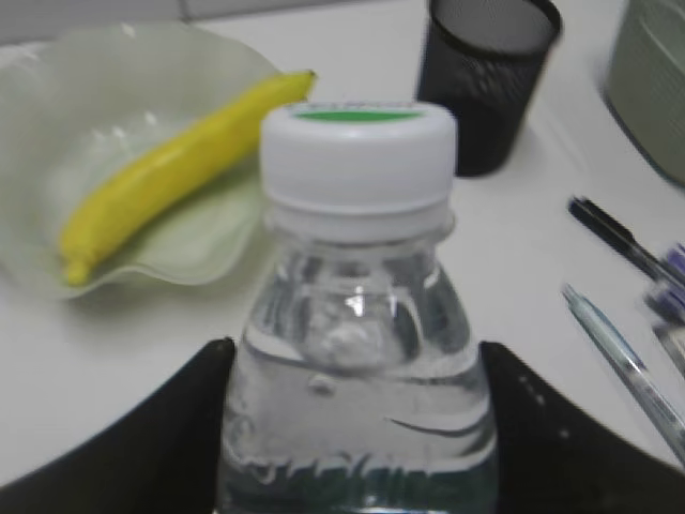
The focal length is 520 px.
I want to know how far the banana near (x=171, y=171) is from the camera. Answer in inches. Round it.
I'd estimate 11 in.
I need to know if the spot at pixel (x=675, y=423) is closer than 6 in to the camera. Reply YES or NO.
NO
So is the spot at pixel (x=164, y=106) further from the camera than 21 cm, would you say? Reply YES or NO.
YES
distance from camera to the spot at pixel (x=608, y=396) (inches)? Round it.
Roughly 11 in.
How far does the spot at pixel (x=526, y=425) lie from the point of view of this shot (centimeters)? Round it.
I'd say 9 cm.
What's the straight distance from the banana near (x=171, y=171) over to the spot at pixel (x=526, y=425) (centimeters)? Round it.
Somewhere around 23 cm.
